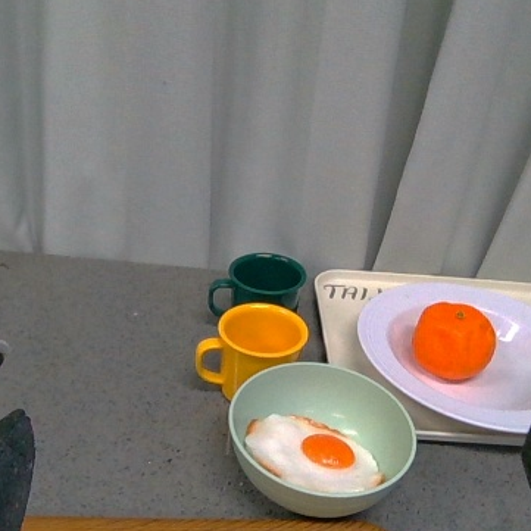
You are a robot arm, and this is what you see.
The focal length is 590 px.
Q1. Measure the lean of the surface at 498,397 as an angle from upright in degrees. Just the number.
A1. 87

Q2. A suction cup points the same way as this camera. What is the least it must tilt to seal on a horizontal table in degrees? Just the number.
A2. 63

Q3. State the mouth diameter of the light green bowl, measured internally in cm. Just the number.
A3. 12.7

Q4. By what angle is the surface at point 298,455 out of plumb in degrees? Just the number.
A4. 87

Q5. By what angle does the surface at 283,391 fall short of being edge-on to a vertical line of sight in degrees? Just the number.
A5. 24

